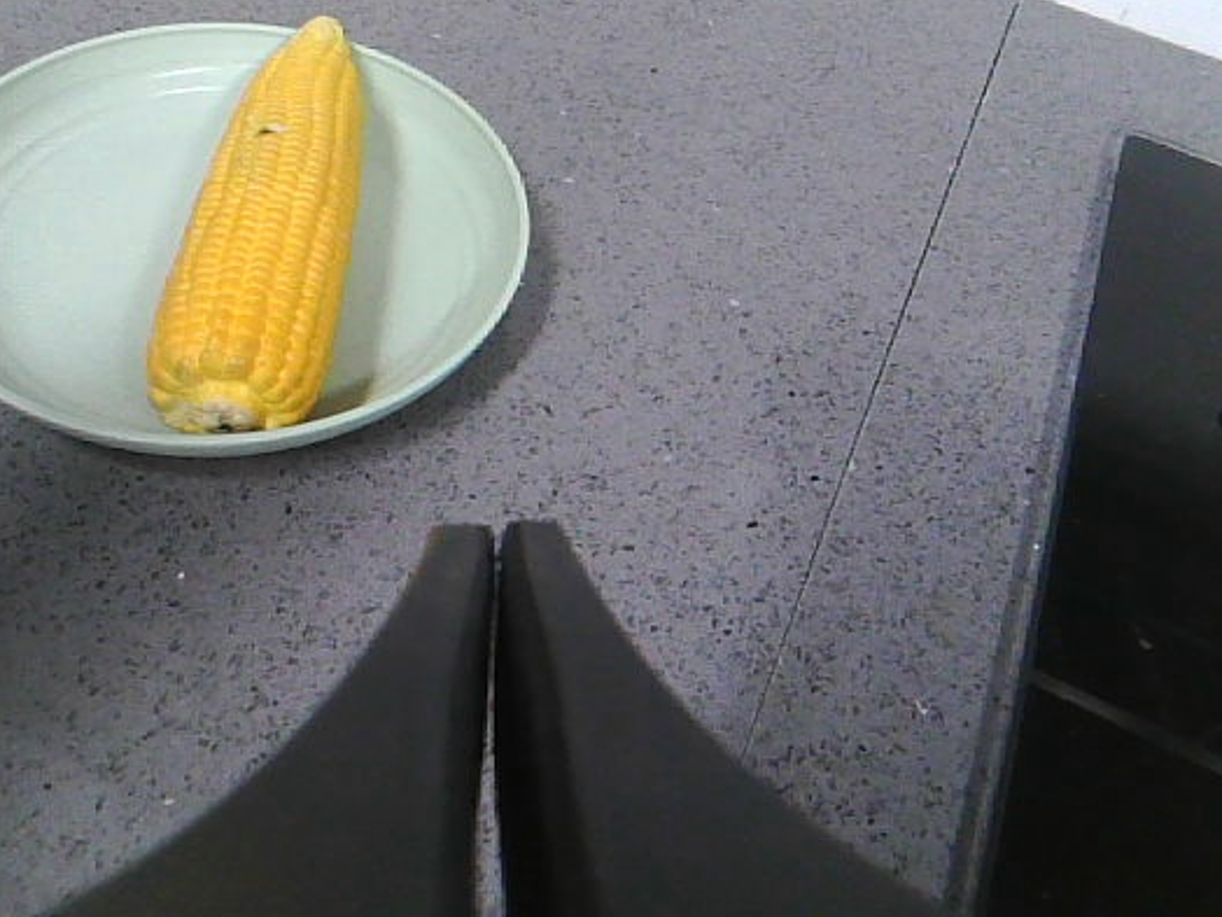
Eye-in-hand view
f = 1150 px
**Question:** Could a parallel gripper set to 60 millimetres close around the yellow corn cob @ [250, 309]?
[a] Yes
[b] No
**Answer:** a

